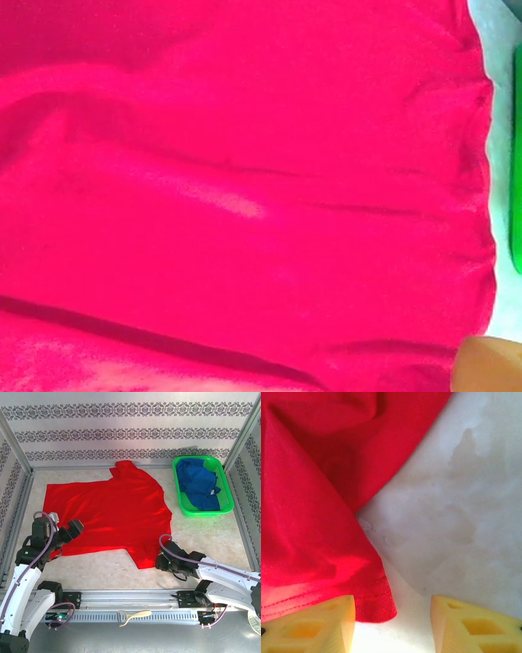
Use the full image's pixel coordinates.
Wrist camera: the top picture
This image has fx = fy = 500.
Operator: So is the shirt seen at (153, 124) left of the fingers, or right of them?
Robot: left
Operator: how far till the fingertips are even with the shirt seen at (153, 124)
In millimeters, please. Roughly is fine. Just the number.
Robot: 202
